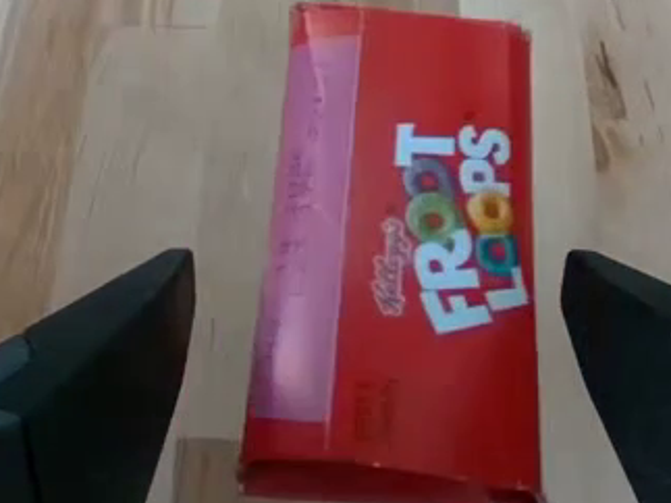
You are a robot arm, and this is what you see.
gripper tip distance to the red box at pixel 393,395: 1.1 in.
